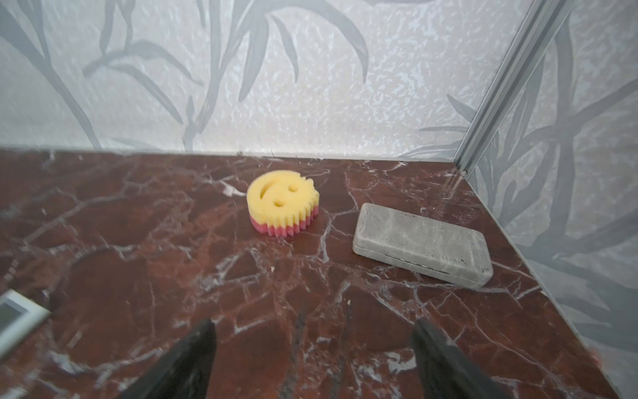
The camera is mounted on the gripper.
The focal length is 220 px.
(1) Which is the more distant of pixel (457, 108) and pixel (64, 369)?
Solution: pixel (457, 108)
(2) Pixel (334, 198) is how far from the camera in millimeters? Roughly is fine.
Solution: 383 mm
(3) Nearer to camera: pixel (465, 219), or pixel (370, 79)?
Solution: pixel (465, 219)
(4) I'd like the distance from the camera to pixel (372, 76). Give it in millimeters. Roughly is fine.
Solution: 407 mm
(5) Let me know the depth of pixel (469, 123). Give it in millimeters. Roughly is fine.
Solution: 454 mm
